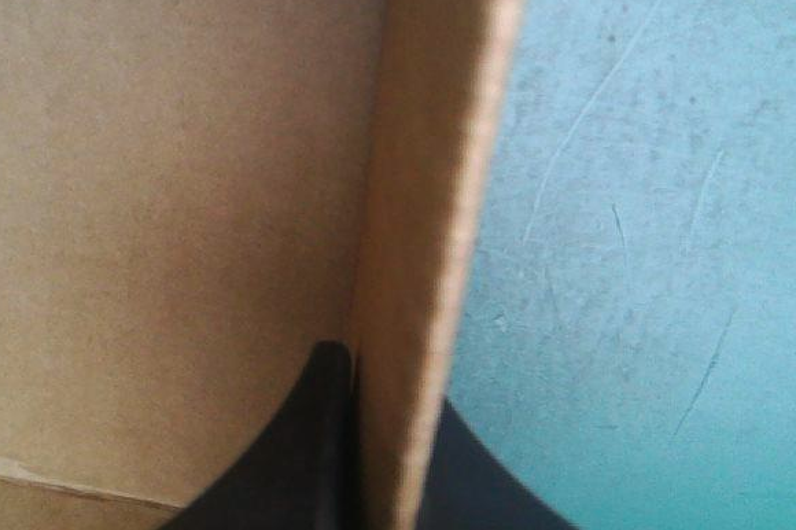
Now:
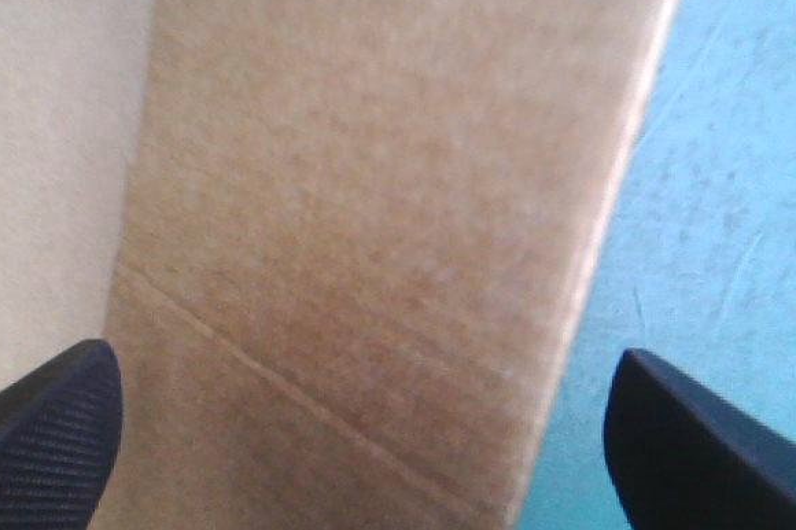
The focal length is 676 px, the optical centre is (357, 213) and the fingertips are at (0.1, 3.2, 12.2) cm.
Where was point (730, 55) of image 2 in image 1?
out of view
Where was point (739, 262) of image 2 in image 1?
[705, 177]
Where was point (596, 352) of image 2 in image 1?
[581, 265]
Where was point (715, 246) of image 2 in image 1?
[683, 163]
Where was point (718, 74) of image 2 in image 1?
[675, 11]
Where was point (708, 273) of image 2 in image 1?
[679, 188]
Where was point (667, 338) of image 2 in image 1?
[645, 249]
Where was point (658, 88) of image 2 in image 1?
[624, 24]
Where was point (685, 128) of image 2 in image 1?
[650, 59]
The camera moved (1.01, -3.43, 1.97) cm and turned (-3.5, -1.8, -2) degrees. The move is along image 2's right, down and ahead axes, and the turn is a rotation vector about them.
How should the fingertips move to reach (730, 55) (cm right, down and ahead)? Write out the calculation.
Same point in image 1: out of view, so can't triangulate
Depth ≈ 18.4 cm
Right of the camera ≈ 10.0 cm
Down from the camera ≈ -4.3 cm
Offset = (right, down, depth) − fingertips = (10.0, -4.3, 18.4) − (0.1, 3.2, 12.2) = (9.9, -7.5, 6.2) cm
Between the fingers? no
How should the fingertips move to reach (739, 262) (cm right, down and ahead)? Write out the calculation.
Same point in image 1: (705, 177)
Lens distortion: small
Corrected for the turn = (705, 177) rotated by (3.5, 1.8, 2) degrees = (736, 147)
Shift in y = 147 − 262 = -115 px
Pixels from centre = 147 − 213 = -66 px
Depth = (focal length × move down − pixels from centre × move ahead) ÷ shift = (676 × (-3.43) − (-66) × 1.97) ÷ (-115) = (-2318.68 − (-130.02)) ÷ (-115) = -2188.66 ÷ (-115) = 19.0 cm
Right of the camera = (x − centre x) × depth ÷ focal length = (739 − 357) × 19.0 ÷ 676 = 10.7 cm
Down from the camera = (y − centre y) × depth ÷ focal length = (262 − 213) × 19.0 ÷ 676 = 1.4 cm
Offset = (right, down, depth) − fingertips = (10.7, 1.4, 19.0) − (0.1, 3.2, 12.2) = (10.6, -1.8, 6.8) cm
Between the fingers? no
